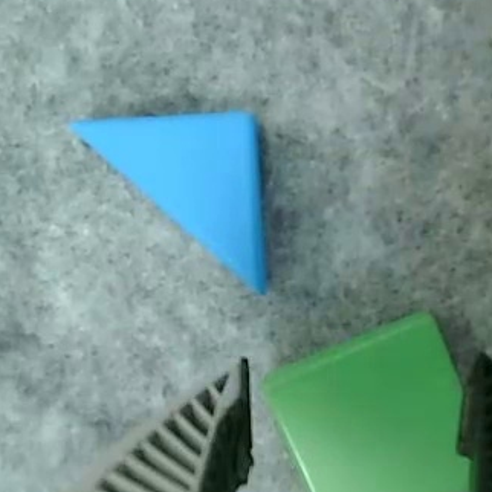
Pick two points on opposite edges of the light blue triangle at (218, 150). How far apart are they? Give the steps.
Real span ≈ 2.2 cm
Edge pixels: (165, 211), (251, 113)
Apparent span = √((251 − 165)² + (211 − 113)²) = 130 px
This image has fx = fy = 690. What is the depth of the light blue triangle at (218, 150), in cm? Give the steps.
Distance = focal length × real span / apparent span = 690 × 2.2 / 130 = 11.7 cm
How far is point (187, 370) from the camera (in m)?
0.13
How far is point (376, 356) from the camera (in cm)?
12.1
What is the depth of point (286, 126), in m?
0.12
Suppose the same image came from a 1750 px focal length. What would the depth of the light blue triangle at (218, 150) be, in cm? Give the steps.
Distance = focal length × real span / apparent span = 1750 × 2.2 / 130 = 29.6 cm
